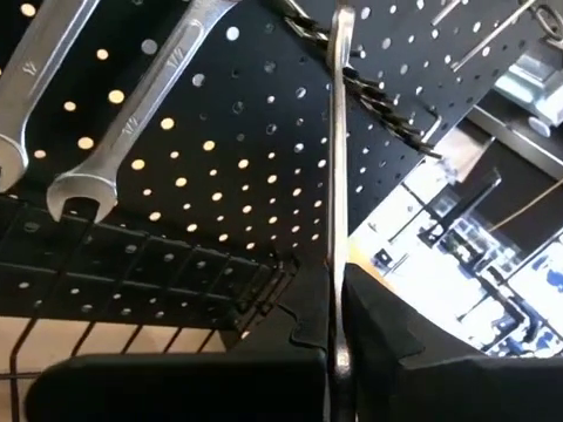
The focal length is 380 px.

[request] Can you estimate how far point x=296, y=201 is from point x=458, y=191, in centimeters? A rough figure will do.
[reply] About 446 cm
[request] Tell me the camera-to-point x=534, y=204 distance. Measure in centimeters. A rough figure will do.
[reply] About 381 cm
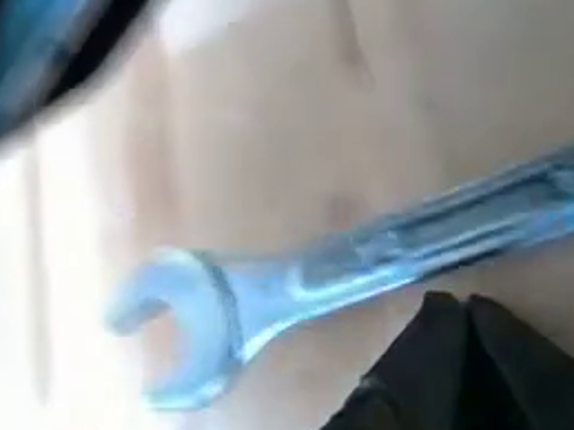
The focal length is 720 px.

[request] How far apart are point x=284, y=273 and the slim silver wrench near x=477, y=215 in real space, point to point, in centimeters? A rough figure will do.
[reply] About 4 cm
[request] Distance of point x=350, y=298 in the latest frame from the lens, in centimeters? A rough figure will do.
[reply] About 12 cm
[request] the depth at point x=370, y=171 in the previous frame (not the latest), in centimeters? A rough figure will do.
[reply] About 28 cm
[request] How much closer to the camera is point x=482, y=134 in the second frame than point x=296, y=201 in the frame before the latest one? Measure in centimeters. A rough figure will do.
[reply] 16 cm
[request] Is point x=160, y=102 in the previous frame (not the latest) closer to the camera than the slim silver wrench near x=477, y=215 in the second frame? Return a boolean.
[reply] False
